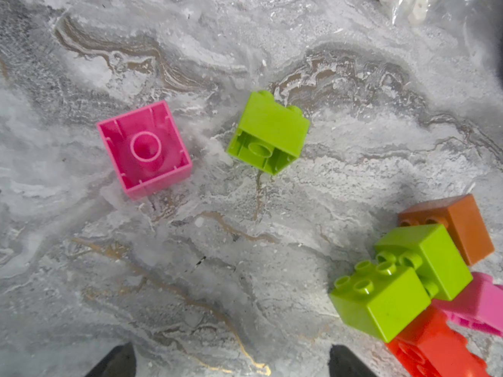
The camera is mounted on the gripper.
Would pulling the lime brick located at (380, 298) to the right bring it closer to the centre of the photo?
A. no B. yes
Answer: A.
If a laser pointer's dot moved from the green brick located at (266, 144) to the magenta brick located at (485, 309) on a screen displaying this picture, would it travel left or right?
A. left B. right
Answer: B.
If the gripper were directly over the magenta brick located at (485, 309) but should be over the lime brick located at (380, 298), which way should it shift to correct the error, left or right?
A. left B. right
Answer: A.
